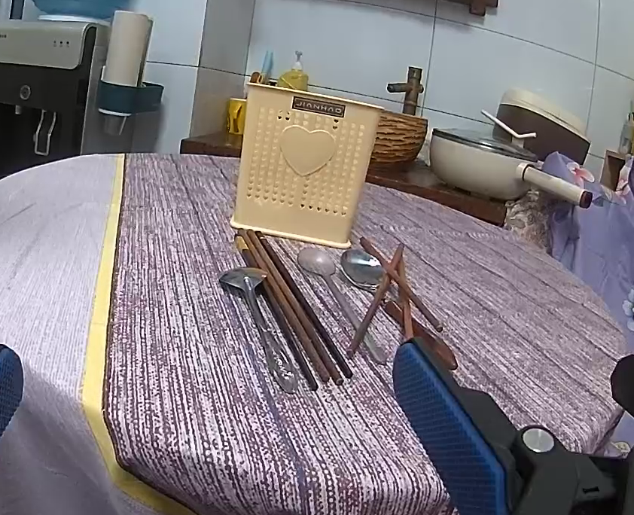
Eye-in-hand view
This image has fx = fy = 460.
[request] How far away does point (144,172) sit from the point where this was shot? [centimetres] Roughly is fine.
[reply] 63 cm
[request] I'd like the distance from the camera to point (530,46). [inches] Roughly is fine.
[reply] 50 in
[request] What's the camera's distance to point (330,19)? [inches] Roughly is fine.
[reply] 53 in
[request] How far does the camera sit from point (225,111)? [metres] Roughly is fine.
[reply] 1.30 m
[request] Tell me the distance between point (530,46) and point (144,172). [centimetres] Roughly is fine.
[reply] 129 cm
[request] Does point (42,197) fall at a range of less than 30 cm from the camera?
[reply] no
